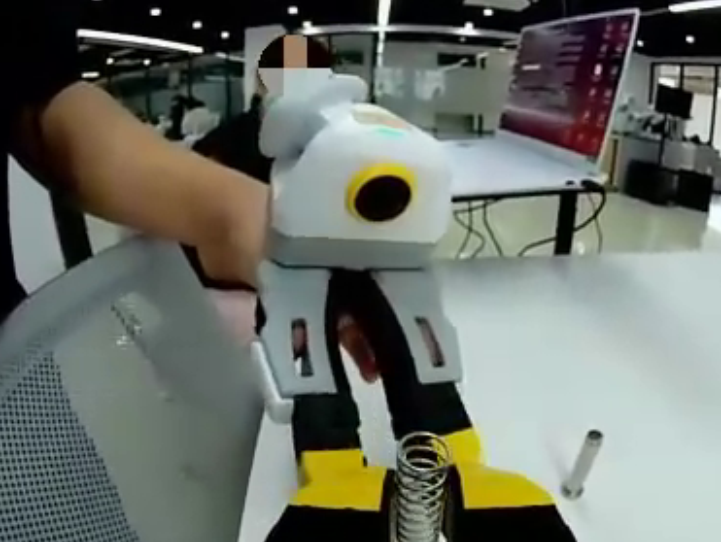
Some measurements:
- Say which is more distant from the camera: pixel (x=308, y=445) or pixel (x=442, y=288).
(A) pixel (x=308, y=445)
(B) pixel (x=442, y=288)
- (B)
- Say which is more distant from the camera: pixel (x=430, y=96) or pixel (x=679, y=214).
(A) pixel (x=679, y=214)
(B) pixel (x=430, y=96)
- (B)
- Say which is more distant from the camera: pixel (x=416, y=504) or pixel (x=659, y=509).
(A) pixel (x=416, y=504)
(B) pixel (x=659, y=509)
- (B)
